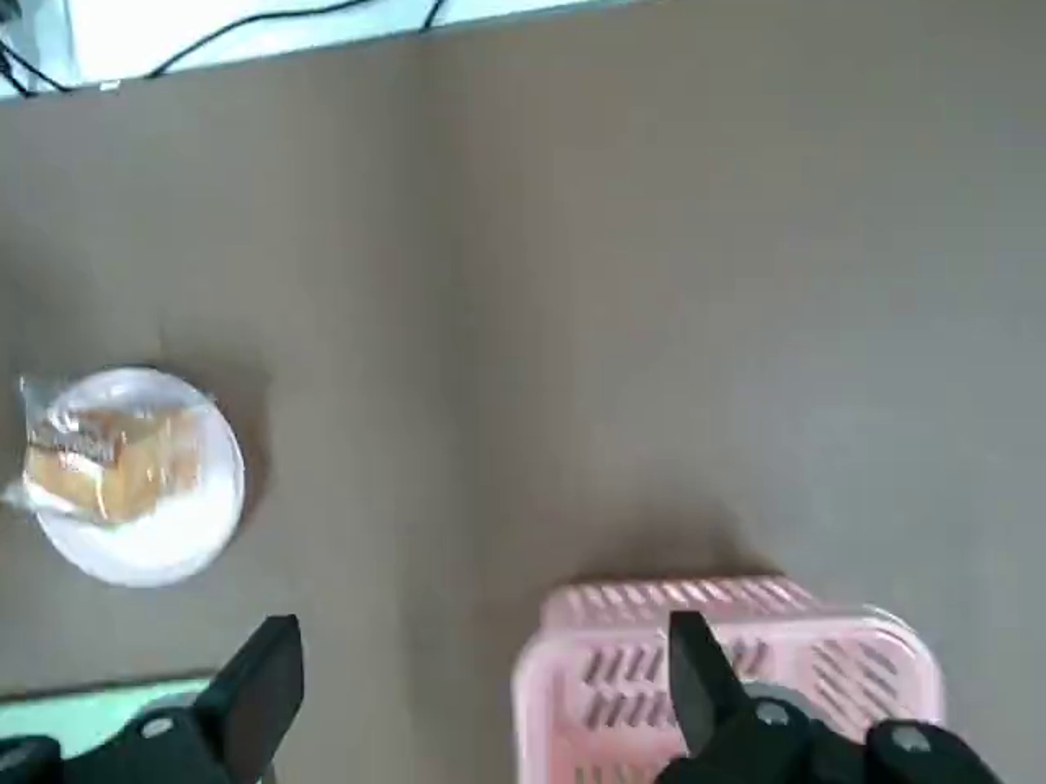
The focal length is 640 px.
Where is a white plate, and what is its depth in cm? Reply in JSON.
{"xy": [175, 539], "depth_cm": 55.3}
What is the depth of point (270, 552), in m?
0.559
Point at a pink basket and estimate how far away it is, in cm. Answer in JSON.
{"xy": [590, 685], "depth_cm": 56.4}
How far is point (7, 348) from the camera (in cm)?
55.0
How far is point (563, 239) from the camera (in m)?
0.541
